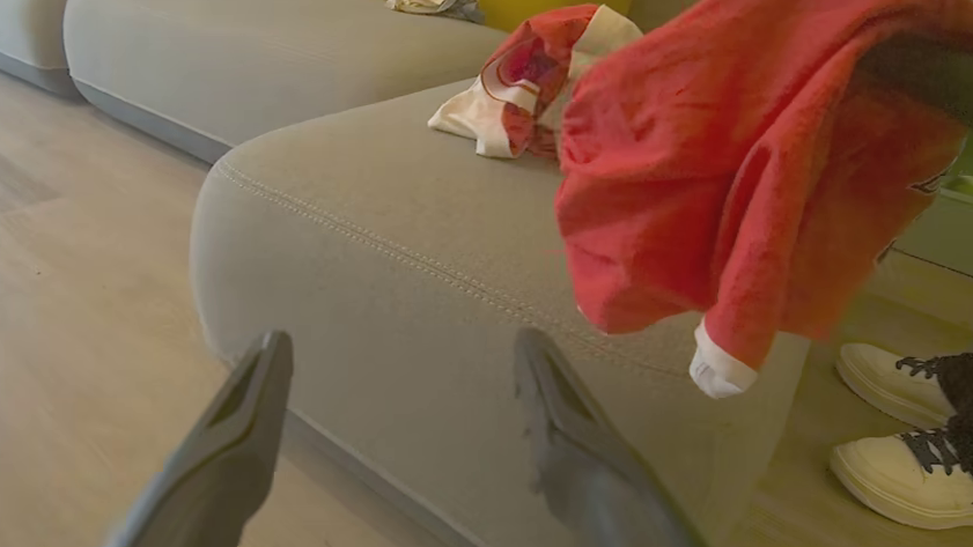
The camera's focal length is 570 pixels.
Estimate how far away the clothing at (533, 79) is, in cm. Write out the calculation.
Physical size ≈ 15.1 cm
Edges: (479, 154), (588, 5)
Apparent size = √((588 - 479)² + (154 - 5)²) = 185 px
Depth = focal length × physical size / apparent size = 570 × 15.1 / 185 = 46.5 cm
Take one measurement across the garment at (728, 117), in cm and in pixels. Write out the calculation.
Physical size ≈ 12.3 cm
Edges: (633, 43), (888, 243)
Apparent size = √((888 - 633)² + (243 - 43)²) = 324 px
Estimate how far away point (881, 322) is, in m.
1.044
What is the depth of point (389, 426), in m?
0.492
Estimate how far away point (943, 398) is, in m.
0.774
